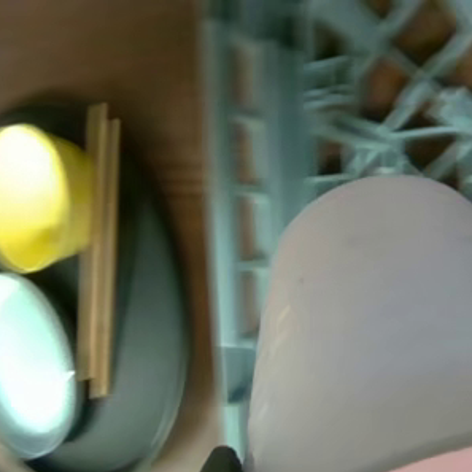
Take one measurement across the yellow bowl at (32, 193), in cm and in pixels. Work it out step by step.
Actual size ≈ 12.0 cm
Edge pixels: (30, 126), (30, 270)
Apparent size = 270 - 126 = 144 px
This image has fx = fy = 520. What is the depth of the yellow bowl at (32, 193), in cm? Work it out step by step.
Depth = focal length × actual size / apparent size = 520 × 12.0 / 144 = 43.3 cm
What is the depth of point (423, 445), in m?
0.067
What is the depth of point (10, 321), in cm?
54.1
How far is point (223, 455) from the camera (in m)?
0.089
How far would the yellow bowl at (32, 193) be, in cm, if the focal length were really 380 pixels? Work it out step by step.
Depth = focal length × actual size / apparent size = 380 × 12.0 / 144 = 31.7 cm
